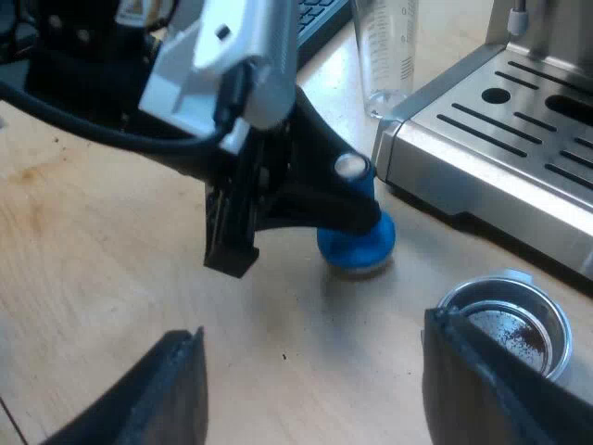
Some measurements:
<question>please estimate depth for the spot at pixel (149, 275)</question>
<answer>15.5 in from the camera.</answer>
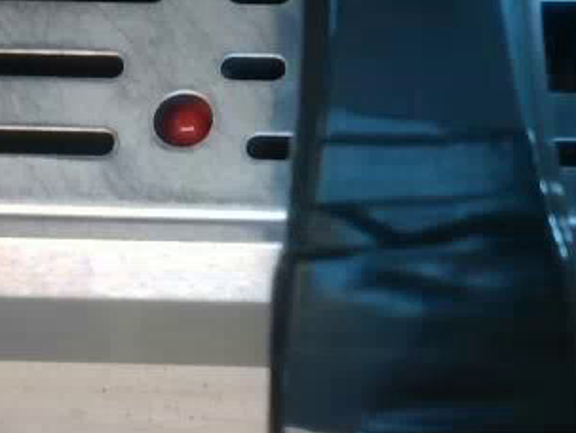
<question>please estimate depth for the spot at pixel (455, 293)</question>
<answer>3.6 in from the camera.</answer>
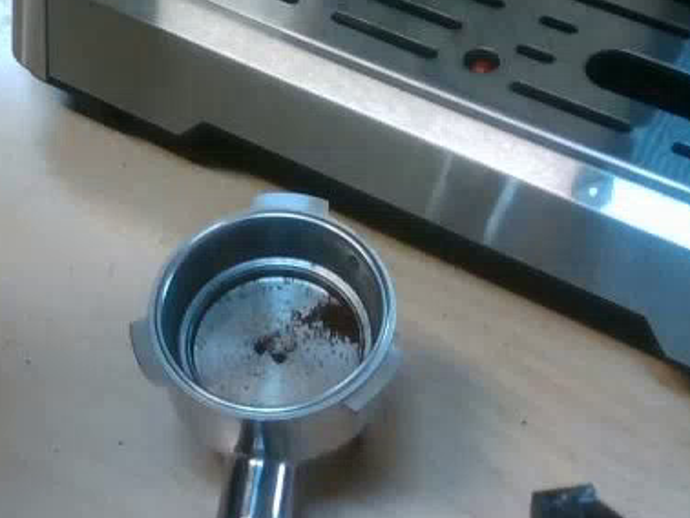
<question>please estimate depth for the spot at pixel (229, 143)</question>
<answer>15.5 in from the camera.</answer>
